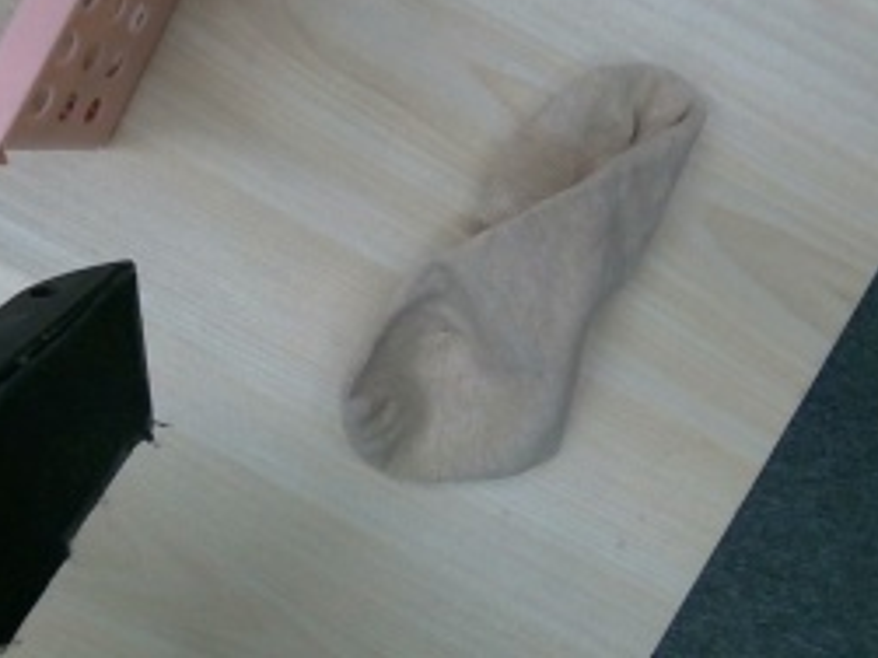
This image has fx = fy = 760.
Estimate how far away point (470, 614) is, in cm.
25.3
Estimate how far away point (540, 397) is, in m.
0.230
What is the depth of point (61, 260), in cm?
24.7
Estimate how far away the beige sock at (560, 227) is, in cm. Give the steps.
True size ≈ 15.1 cm
Opposite edges: (419, 478), (651, 66)
Size in the image = sqrt((651 - 419)^2 + (478 - 66)^2) = 473 px
Depth = focal length * true size / size in the image = 760 * 15.1 / 473 = 24.3 cm
